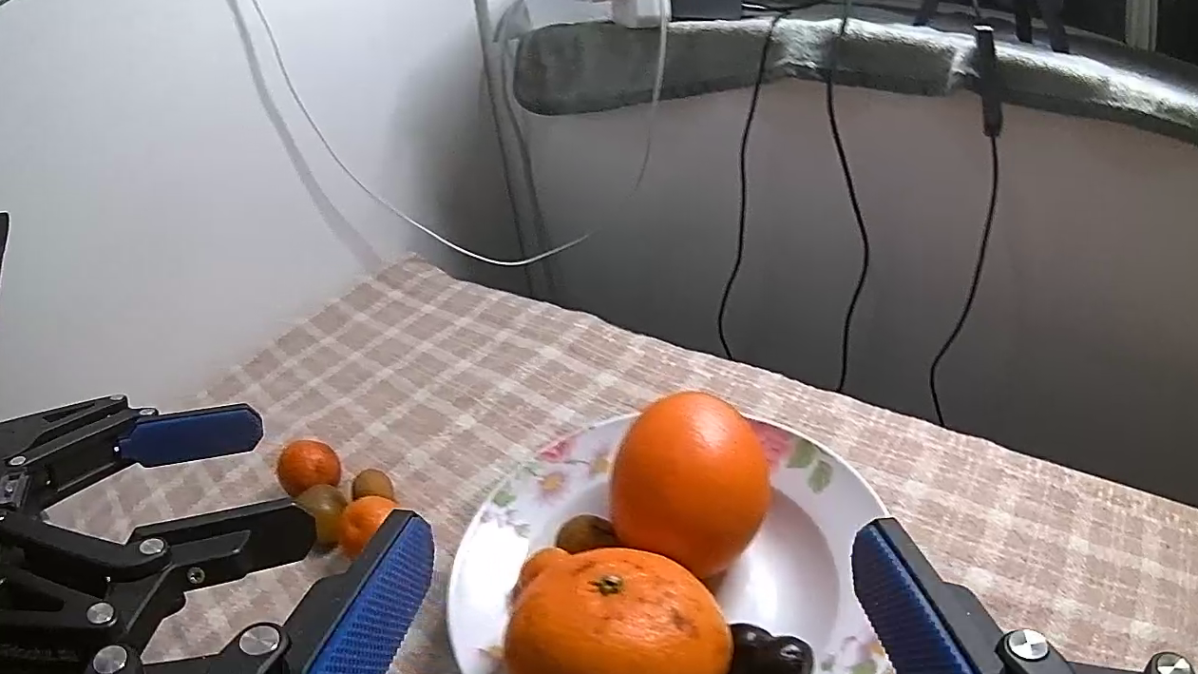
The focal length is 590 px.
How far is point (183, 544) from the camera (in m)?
0.11
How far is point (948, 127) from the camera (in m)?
0.33
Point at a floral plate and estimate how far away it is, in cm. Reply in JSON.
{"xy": [789, 584], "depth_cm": 22.6}
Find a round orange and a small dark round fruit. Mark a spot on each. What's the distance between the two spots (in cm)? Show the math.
Round orange: pixel (690, 490), depth ≈ 20.9 cm
Small dark round fruit: pixel (785, 665), depth ≈ 17.1 cm
Difference across the image ≈ 6.1 cm
Depth difference = 20.9 - 17.1 = 3.8 cm
Straight-line distance = sqrt(difference across the image^2 + depth difference^2) = sqrt(6.1^2 + 3.8^2) = 7.2 cm
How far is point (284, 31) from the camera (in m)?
0.38
